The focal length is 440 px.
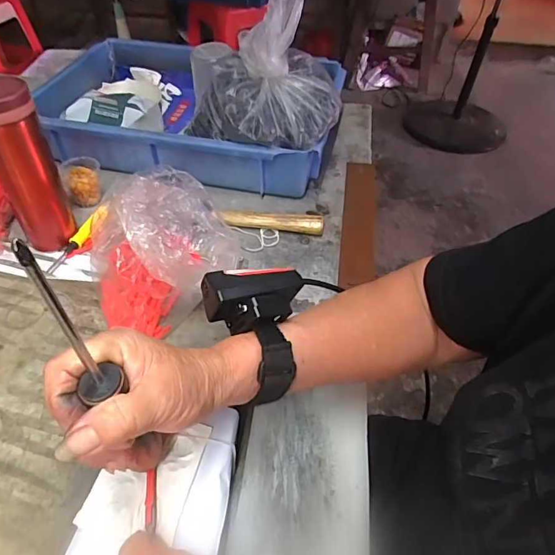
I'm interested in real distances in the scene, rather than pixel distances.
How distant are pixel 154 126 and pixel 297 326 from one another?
1.473 feet

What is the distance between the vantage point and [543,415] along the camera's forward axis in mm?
227

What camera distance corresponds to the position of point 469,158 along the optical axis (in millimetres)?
1852

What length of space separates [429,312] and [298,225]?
0.24 metres

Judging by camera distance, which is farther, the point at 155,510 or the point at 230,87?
the point at 230,87

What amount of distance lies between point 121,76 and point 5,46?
169.4cm

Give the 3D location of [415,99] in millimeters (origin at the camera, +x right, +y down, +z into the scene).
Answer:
(657, -854, 2118)

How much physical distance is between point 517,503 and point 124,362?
8.15 inches

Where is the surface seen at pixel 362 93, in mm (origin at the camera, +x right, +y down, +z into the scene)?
(430, -937, 2228)

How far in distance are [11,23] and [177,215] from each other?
2.02m

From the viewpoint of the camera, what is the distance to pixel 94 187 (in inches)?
21.90

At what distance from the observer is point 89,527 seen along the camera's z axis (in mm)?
278

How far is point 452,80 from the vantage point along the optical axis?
2.08 metres

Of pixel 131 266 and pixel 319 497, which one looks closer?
pixel 319 497

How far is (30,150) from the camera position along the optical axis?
431 millimetres

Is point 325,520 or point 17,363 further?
point 17,363

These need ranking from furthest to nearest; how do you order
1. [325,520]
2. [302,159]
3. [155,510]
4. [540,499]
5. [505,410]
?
[302,159] > [325,520] > [155,510] > [505,410] > [540,499]

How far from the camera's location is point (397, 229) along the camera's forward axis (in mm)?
1521

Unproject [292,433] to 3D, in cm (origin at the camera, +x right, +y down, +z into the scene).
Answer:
(1.2, 12.6, 36.0)

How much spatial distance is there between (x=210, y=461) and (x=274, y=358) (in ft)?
0.29

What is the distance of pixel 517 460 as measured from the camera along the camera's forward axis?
231 millimetres

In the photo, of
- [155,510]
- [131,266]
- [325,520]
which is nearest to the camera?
[155,510]

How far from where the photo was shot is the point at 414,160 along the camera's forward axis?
177.9cm
